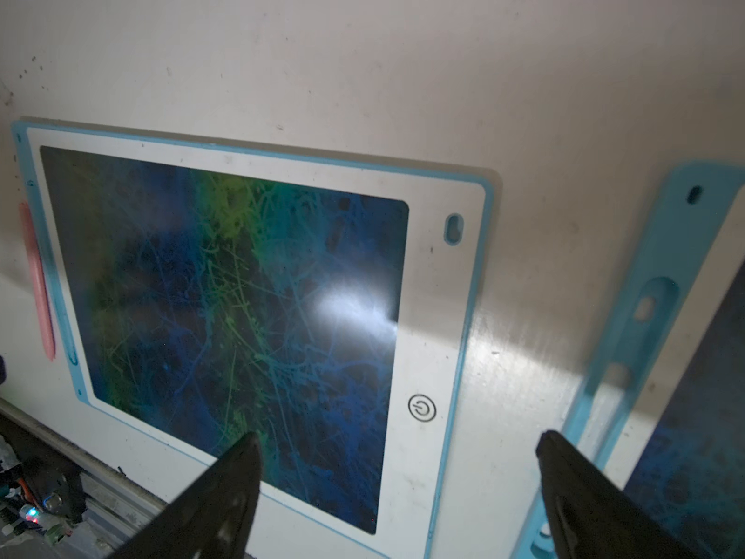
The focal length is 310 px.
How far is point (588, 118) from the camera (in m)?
0.10
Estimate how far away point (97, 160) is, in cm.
17.3
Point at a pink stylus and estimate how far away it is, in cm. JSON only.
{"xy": [30, 241], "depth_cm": 21.4}
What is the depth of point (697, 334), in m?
0.10
